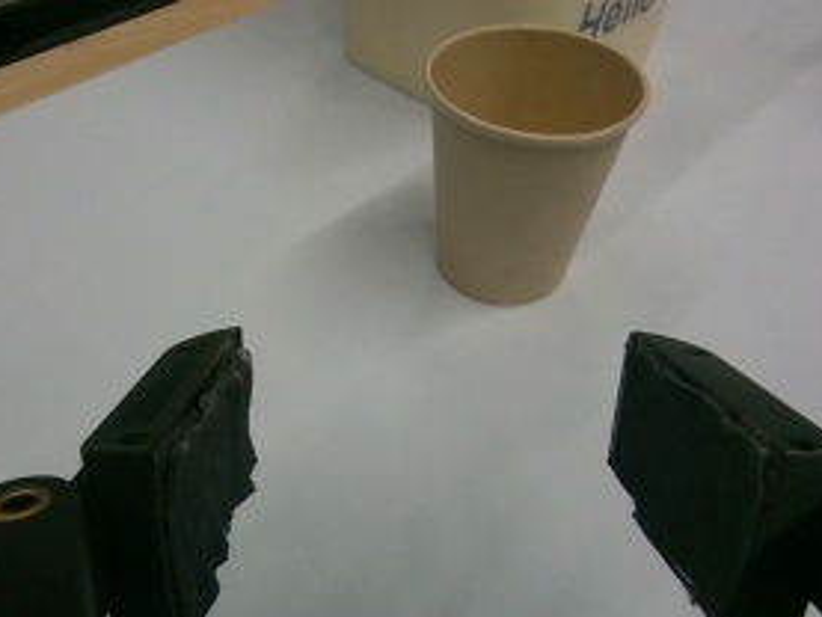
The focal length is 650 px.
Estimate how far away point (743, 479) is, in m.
0.072
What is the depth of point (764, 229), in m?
0.286
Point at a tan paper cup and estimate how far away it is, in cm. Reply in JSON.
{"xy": [538, 93], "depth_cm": 24.8}
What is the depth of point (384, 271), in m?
0.269
